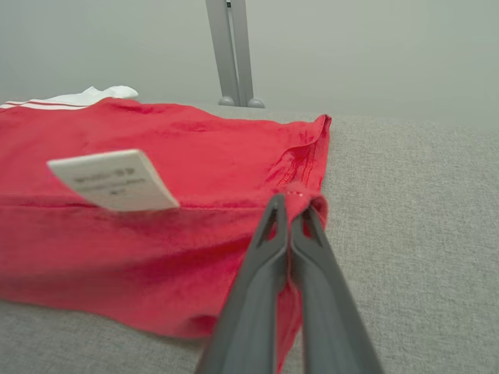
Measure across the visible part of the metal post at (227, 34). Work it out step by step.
Physical size ≈ 8.0 cm
Edge pixels: (211, 37), (248, 32)
Size in pixels = √((248 − 211)² + (37 − 32)²) = 37 px
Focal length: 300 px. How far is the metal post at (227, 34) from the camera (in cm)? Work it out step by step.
Depth = focal length × physical size / size in pixels = 300 × 8.0 / 37 = 64.9 cm
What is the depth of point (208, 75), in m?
0.682
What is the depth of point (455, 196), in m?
0.241
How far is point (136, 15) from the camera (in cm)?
62.8
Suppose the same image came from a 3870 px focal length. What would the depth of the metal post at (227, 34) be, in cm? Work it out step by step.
Depth = focal length × physical size / size in pixels = 3870 × 8.0 / 37 = 836.8 cm
